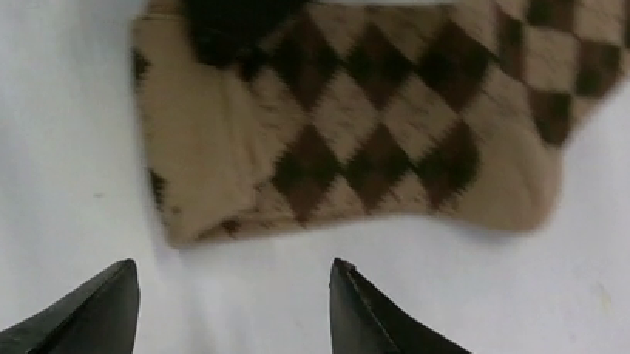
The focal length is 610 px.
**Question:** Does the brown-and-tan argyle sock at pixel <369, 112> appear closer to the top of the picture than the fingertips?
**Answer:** yes

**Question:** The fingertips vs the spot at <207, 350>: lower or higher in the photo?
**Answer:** higher

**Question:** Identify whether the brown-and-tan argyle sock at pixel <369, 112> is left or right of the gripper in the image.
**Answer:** right

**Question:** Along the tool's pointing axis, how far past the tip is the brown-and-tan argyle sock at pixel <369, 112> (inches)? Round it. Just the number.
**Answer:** 3

